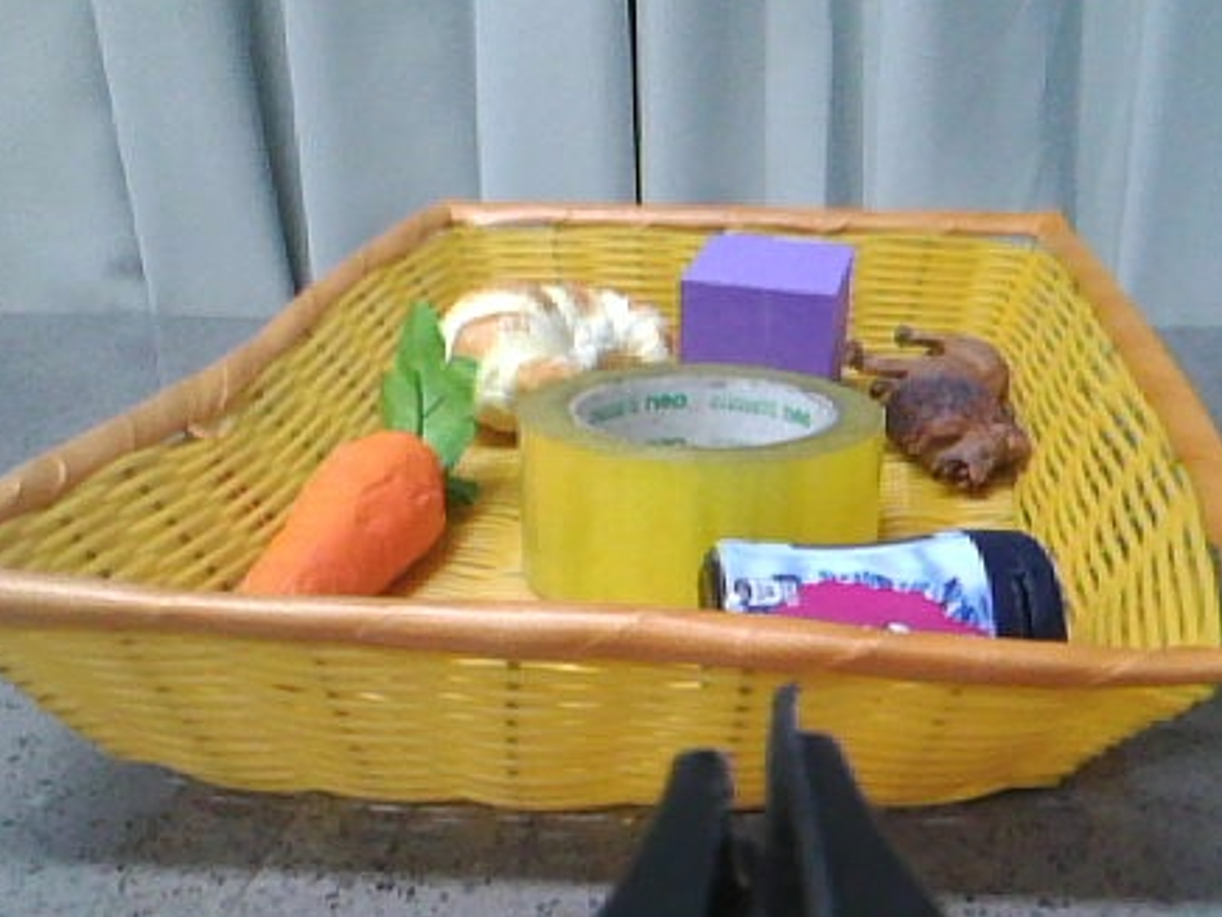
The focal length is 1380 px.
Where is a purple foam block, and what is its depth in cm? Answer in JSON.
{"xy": [763, 301], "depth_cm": 50.9}
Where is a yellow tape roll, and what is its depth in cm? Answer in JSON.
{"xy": [646, 464], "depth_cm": 36.4}
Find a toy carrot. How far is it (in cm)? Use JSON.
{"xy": [371, 511], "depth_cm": 39.3}
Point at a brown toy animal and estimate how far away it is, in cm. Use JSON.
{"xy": [945, 394], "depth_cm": 48.6}
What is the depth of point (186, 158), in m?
0.76
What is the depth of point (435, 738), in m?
0.28
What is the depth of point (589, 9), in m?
0.72
